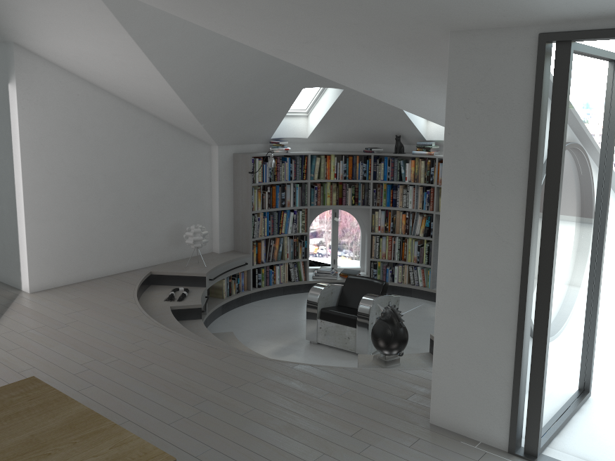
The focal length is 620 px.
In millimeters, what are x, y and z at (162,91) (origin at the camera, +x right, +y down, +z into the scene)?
(-1514, -1453, 6432)

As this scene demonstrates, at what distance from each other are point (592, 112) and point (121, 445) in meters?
18.1

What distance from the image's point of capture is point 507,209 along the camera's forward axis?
11.6ft

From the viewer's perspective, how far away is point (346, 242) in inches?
1027

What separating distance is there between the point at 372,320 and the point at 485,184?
345cm

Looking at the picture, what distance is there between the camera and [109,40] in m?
5.34

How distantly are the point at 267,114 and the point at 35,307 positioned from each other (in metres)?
3.61

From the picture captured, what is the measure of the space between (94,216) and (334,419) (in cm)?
425

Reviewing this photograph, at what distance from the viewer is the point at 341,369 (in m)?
4.88

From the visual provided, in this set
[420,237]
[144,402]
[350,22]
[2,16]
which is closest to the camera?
[350,22]

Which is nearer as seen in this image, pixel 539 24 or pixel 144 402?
pixel 539 24

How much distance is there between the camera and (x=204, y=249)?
852 cm

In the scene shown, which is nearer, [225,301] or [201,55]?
[201,55]

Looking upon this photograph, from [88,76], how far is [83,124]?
0.53m

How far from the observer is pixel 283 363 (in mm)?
4964

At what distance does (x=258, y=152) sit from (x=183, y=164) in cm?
122

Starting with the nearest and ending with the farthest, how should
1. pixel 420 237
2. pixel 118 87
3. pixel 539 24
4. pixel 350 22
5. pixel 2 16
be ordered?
1. pixel 539 24
2. pixel 350 22
3. pixel 2 16
4. pixel 118 87
5. pixel 420 237

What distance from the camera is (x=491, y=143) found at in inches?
139

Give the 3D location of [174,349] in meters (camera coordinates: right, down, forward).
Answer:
(-1.11, 0.99, 5.21)

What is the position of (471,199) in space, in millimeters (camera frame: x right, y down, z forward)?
(961, -184, 3665)

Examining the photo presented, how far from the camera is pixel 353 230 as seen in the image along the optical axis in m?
26.1

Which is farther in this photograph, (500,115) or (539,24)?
(500,115)

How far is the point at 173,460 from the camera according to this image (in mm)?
2179
